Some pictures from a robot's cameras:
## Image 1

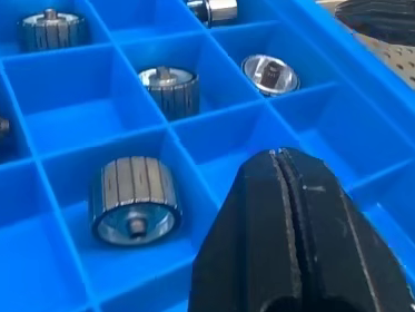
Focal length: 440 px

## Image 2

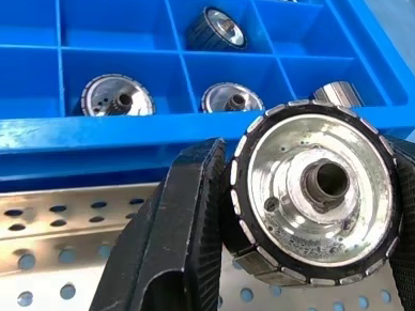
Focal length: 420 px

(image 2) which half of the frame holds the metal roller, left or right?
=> right
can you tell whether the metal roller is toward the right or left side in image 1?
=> left
